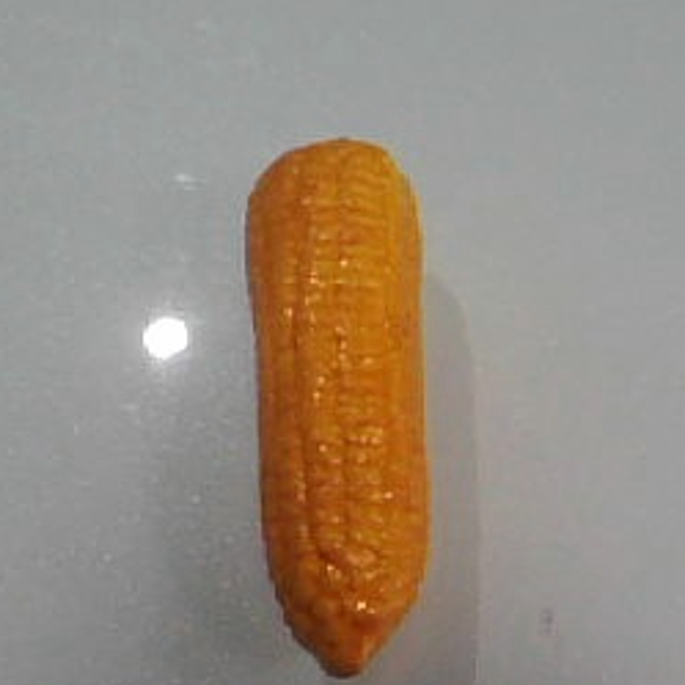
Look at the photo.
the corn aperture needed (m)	0.037
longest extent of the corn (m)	0.132
